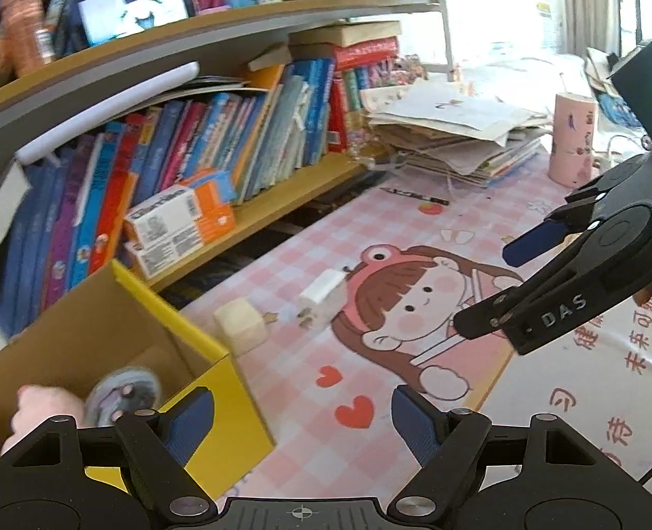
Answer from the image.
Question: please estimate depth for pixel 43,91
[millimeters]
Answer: approximately 343 millimeters

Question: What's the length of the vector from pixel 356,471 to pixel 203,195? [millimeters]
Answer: approximately 367 millimeters

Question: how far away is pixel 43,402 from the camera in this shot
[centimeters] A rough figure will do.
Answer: approximately 25 centimeters

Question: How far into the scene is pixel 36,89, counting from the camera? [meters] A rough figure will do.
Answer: approximately 0.30 meters

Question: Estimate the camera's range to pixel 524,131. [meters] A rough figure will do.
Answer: approximately 0.60 meters

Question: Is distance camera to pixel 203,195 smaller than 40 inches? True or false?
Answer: true

